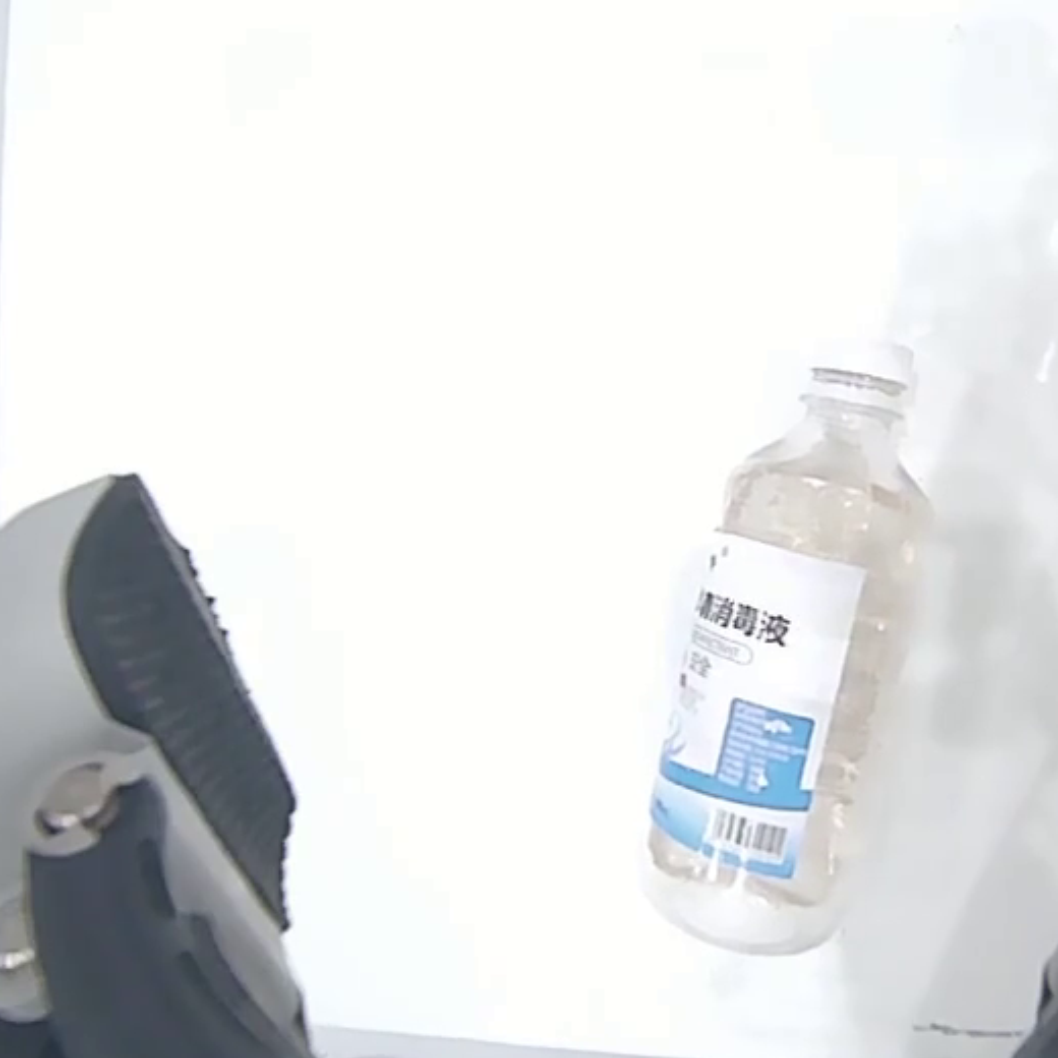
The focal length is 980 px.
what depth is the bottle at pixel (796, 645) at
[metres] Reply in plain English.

The range from the camera to the bottle at pixel (796, 645) is 0.267 m.

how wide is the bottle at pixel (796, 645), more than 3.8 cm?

yes

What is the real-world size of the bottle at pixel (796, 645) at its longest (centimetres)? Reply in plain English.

Tip to tip, the bottle at pixel (796, 645) measures about 17.8 cm.

